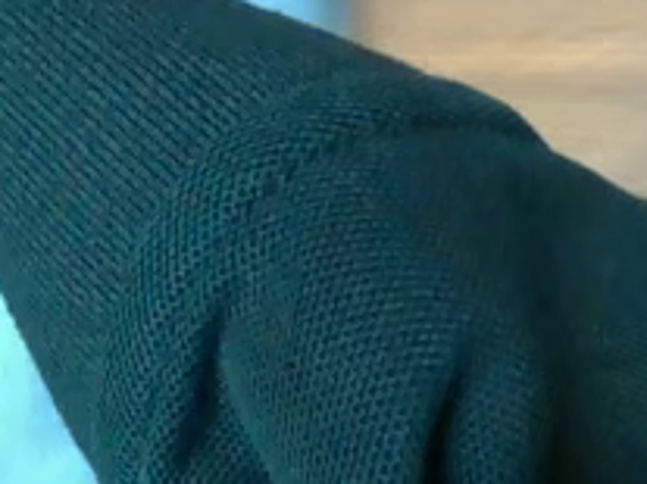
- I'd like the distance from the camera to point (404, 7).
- Around 355 millimeters
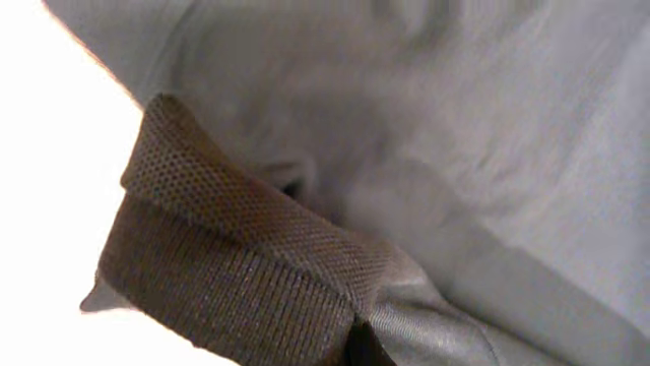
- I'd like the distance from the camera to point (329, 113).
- Around 161 millimeters
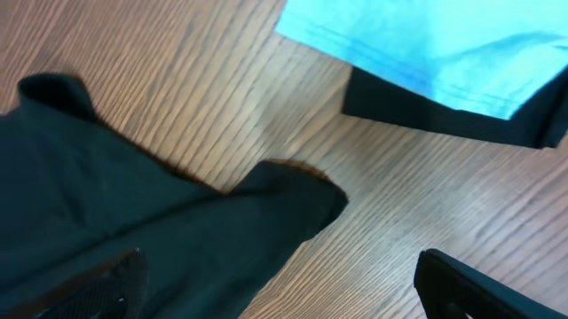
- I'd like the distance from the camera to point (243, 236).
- Around 261 millimeters
